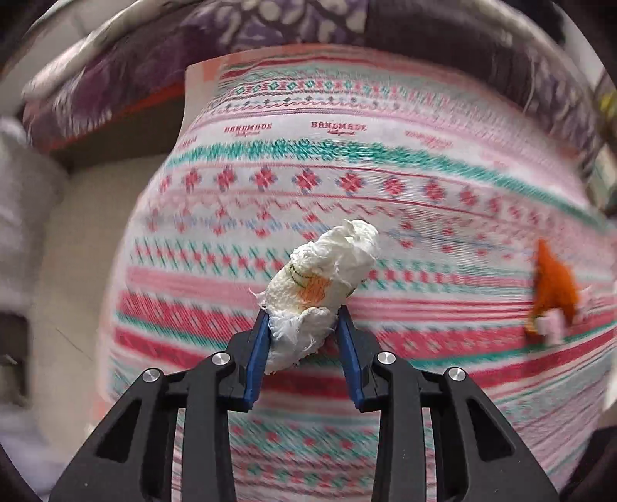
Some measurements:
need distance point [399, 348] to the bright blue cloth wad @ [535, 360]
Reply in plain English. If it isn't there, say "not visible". not visible
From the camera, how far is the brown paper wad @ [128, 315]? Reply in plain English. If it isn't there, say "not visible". not visible
